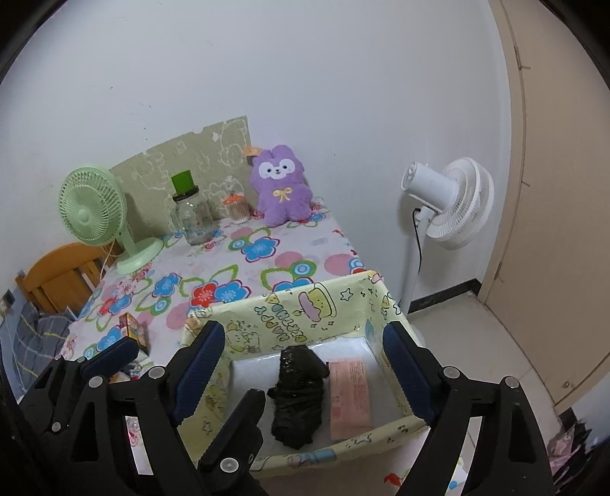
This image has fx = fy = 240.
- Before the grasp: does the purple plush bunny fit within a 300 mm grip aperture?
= yes
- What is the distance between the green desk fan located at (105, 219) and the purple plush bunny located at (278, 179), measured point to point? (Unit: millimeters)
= 435
